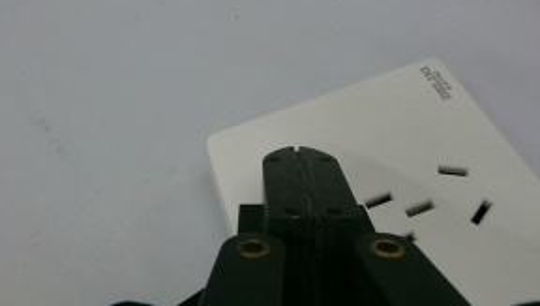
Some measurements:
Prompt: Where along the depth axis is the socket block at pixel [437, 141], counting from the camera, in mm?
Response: 120

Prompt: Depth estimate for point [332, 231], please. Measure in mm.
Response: 76

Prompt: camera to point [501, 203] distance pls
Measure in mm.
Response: 108

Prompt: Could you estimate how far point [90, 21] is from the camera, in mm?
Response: 212

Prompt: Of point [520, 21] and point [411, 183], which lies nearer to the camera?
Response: point [411, 183]

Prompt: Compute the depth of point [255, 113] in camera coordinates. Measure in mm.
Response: 166

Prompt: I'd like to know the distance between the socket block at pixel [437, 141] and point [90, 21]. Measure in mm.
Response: 183

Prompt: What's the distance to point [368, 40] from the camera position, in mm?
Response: 180

